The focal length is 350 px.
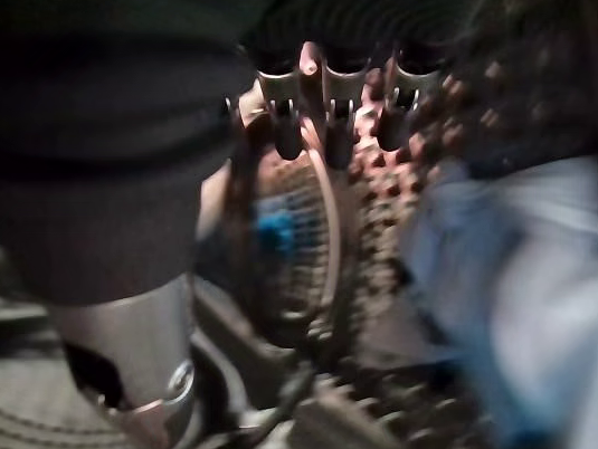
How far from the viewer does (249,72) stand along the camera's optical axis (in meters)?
0.062

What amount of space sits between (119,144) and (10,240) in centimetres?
2.7

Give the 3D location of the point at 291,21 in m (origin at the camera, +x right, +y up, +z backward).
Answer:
(-0.001, 0.037, -0.067)

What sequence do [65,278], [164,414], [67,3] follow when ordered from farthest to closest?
[164,414]
[65,278]
[67,3]

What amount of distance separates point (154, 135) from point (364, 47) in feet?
0.268

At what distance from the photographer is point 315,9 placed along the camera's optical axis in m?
0.065

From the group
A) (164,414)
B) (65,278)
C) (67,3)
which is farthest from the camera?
(164,414)

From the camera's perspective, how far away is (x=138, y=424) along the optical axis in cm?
8.8

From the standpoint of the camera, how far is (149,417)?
8.7 centimetres

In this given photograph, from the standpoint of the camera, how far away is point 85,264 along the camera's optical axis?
0.207ft

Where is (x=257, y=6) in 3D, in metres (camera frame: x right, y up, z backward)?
(-0.006, 0.032, -0.054)

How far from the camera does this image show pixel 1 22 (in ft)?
0.134

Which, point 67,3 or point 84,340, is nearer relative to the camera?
point 67,3

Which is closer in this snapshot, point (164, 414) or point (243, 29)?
point (243, 29)

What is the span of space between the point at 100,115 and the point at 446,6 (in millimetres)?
63

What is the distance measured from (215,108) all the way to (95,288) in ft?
0.134

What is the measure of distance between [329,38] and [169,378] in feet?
0.280

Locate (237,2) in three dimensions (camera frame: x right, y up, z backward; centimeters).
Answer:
(-0.9, 3.1, -5.1)

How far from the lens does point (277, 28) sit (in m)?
0.069

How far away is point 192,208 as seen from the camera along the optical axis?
7.0 cm

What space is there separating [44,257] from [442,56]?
116 mm

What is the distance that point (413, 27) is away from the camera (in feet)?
0.238

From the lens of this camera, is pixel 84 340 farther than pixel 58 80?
Yes
